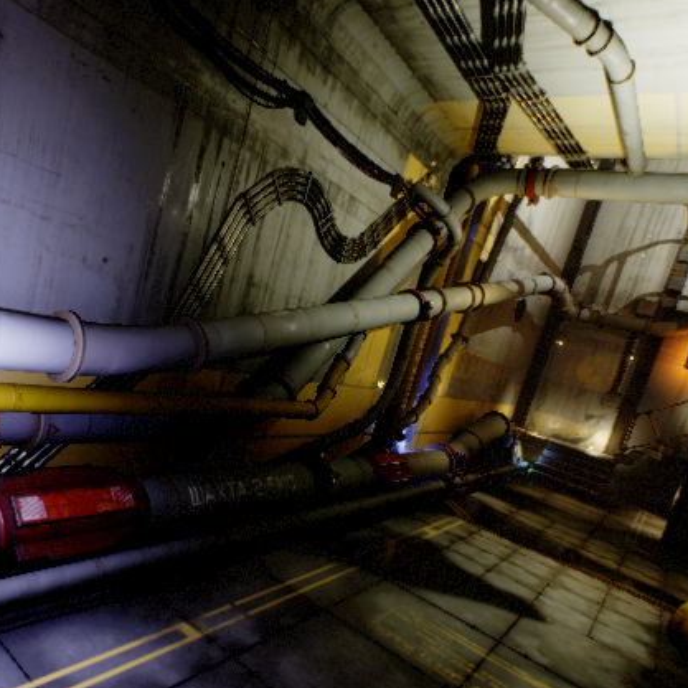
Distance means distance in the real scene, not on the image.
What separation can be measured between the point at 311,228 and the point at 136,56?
358cm

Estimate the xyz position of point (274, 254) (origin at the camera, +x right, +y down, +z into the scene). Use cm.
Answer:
(-108, -128, 801)

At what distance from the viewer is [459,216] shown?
37.0 feet

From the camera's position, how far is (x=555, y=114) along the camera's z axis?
918 centimetres

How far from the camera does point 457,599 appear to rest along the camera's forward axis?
6.79 metres

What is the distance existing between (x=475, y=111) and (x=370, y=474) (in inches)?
259

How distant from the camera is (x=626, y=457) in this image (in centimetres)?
1852

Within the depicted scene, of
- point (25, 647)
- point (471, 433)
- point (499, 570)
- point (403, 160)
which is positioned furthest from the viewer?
point (471, 433)

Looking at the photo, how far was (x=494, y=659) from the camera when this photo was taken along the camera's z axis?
557 cm

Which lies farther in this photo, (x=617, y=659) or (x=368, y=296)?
(x=368, y=296)

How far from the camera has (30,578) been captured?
12.9 ft

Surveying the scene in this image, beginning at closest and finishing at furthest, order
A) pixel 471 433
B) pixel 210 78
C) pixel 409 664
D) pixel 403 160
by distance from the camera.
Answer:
pixel 409 664 → pixel 210 78 → pixel 403 160 → pixel 471 433

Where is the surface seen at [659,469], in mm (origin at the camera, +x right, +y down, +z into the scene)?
(10972, 4582, 19732)

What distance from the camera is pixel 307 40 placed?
762 centimetres

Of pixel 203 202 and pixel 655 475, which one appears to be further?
pixel 655 475

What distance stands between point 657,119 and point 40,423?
9.45m

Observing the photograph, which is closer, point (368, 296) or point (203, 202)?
point (203, 202)

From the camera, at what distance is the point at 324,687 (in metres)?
4.21

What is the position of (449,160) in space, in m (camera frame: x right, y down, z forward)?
(2.08, -3.68, 11.83)

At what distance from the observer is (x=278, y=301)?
8313 mm

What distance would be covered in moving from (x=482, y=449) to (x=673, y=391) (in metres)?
9.12

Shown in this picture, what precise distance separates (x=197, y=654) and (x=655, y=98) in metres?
9.15

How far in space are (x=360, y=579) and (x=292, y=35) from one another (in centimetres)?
708
